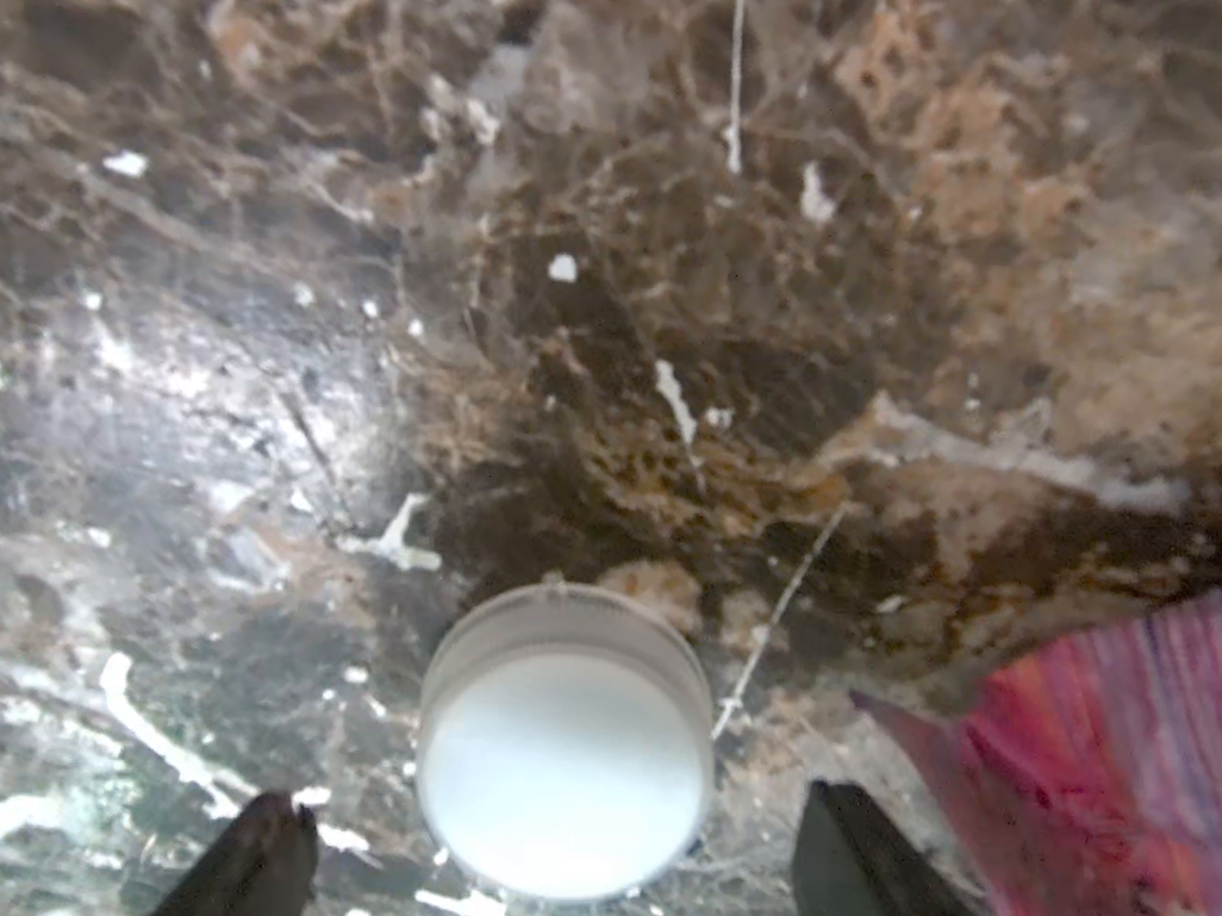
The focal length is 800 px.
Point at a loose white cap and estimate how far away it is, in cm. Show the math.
Pixel: (562, 754)
Edges: (563, 901), (570, 584)
Span in pixels = √((570 - 563)² + (901 - 584)²) = 317 px
Actual span ≈ 4.2 cm
Depth = focal length · actual span / span in pixels = 800 · 4.2 / 317 = 10.6 cm
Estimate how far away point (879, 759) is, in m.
0.116
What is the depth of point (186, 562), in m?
0.110
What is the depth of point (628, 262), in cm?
9.4
